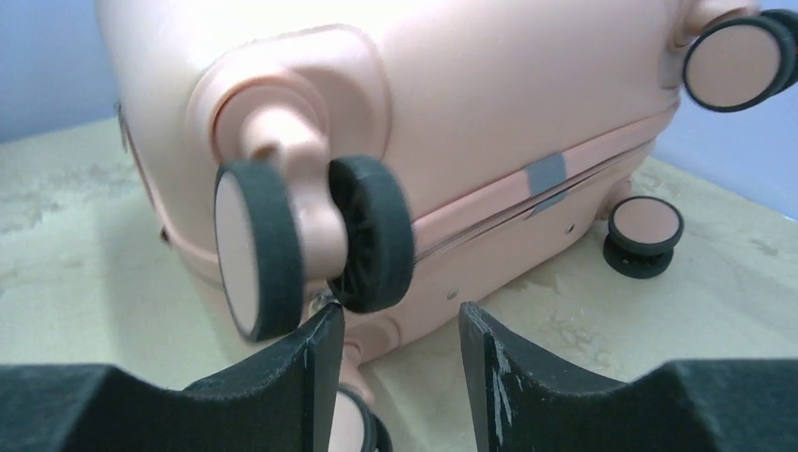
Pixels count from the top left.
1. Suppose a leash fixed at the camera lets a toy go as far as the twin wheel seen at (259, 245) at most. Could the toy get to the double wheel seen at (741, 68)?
no
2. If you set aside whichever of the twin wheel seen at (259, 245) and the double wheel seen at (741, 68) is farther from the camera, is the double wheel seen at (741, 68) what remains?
no
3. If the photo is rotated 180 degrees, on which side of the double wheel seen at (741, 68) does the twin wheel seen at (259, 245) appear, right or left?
right
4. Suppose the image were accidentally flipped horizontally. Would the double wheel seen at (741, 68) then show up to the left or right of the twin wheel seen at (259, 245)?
left
